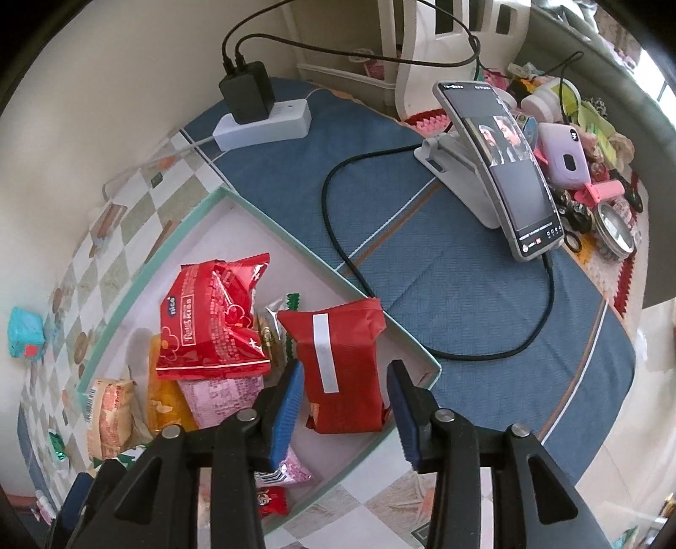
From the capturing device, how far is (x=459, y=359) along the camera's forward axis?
165 millimetres

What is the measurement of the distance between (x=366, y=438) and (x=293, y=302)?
0.106 metres

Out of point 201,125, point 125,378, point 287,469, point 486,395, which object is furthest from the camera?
point 201,125

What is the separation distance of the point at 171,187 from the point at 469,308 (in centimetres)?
35.6

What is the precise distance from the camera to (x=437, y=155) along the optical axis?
0.708ft

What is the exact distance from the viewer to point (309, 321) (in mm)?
142

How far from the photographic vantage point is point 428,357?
14.2cm

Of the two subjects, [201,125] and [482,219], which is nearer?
[482,219]

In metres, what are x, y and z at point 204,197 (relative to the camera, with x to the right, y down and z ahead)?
(-0.150, -0.109, 0.238)

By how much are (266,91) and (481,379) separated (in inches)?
13.20

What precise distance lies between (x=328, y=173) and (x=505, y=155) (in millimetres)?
161

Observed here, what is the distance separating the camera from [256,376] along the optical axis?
0.423ft

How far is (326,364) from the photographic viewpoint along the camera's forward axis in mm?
134

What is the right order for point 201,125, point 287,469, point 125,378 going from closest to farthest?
point 287,469
point 125,378
point 201,125

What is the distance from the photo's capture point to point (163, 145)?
0.279 metres

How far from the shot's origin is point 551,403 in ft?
0.473

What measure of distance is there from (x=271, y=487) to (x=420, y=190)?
0.886ft

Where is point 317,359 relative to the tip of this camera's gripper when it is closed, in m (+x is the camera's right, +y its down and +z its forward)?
(-0.015, -0.004, 0.005)

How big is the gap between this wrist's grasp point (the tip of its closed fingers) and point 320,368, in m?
0.014

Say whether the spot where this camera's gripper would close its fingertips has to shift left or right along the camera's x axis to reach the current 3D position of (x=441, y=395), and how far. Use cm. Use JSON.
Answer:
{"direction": "right", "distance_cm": 6.7}

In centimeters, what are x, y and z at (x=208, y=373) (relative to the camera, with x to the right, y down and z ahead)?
(-7.3, 4.1, 12.5)

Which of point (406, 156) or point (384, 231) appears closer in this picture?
point (384, 231)

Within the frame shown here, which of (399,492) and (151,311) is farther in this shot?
(151,311)

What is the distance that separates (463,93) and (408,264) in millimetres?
162

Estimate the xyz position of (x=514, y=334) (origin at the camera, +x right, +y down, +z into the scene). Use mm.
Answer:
(131, 28, 166)

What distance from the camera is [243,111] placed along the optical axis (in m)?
0.216

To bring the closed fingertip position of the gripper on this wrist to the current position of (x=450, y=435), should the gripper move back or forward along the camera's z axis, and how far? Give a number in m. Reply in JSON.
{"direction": "back", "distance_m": 0.065}
